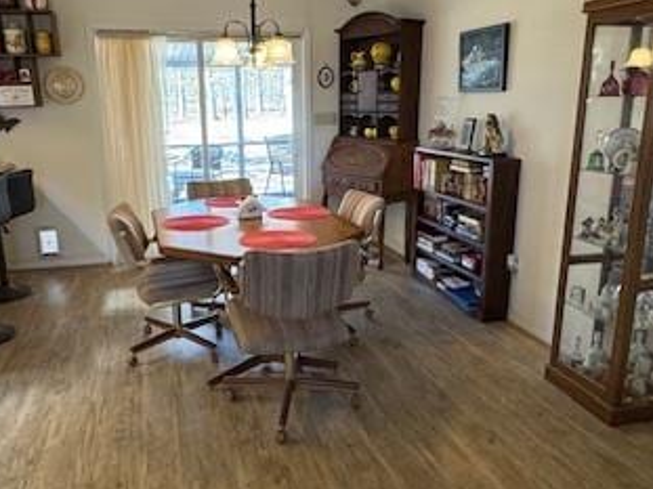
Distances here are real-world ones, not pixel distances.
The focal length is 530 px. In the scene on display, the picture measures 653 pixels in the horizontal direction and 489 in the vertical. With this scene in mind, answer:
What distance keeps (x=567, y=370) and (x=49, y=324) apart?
3152 mm

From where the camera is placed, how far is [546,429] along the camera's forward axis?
2473 millimetres

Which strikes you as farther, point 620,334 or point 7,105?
point 7,105

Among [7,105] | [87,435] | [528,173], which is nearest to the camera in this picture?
[87,435]

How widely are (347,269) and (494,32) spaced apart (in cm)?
213

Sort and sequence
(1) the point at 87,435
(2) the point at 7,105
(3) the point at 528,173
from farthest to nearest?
1. (2) the point at 7,105
2. (3) the point at 528,173
3. (1) the point at 87,435

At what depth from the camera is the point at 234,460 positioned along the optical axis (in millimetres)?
2197

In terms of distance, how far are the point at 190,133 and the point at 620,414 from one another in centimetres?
403

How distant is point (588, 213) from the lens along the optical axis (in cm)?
274

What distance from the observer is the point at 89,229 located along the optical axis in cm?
459

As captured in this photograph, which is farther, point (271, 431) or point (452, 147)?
point (452, 147)

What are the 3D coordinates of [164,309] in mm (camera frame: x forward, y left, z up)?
(3776, 1202, -470)

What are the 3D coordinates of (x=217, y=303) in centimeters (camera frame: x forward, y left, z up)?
(356, 77, -40)

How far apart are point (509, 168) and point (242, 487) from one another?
244 cm

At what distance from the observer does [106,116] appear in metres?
4.41

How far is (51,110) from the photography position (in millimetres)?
4256

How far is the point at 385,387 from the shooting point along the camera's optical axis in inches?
110

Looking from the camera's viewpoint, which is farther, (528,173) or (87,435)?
(528,173)

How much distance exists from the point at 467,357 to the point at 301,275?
1406 millimetres

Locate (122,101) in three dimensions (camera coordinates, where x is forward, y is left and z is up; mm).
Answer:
(4604, 1873, 1306)

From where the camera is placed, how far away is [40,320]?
11.5 feet

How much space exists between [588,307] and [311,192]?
3010 millimetres

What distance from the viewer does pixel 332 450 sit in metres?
2.29
